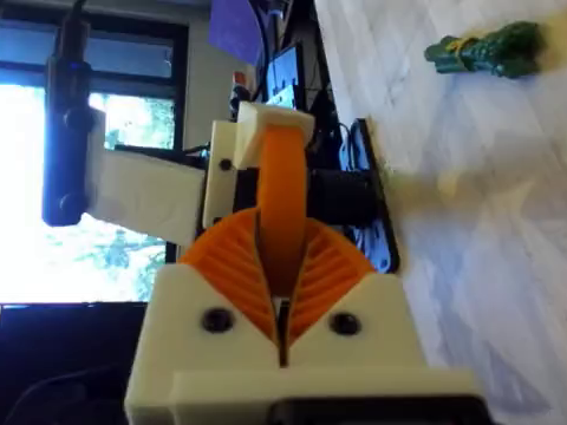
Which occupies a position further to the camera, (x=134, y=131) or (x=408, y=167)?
(x=134, y=131)

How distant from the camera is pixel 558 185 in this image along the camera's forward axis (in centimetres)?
25.0

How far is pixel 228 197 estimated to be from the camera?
0.288 meters

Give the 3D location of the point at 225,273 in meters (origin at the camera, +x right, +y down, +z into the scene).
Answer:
(-0.018, 0.019, 0.133)

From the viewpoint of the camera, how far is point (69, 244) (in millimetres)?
2277

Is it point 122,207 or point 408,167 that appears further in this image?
point 408,167

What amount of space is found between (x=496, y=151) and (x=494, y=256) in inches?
2.86

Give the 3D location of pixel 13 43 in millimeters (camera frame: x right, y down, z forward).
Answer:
(-1737, -1093, 2731)

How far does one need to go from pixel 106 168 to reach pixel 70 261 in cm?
218.5

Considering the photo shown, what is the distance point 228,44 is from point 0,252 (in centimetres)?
153.6

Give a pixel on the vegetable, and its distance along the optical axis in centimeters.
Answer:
[484, 50], 27.4 centimeters

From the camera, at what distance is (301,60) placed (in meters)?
0.805

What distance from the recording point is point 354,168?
0.523 meters

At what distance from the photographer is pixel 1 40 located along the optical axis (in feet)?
8.912

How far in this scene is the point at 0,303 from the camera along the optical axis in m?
2.034

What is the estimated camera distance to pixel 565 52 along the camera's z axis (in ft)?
0.815

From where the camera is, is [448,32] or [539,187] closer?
[539,187]

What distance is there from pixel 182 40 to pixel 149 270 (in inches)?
65.83
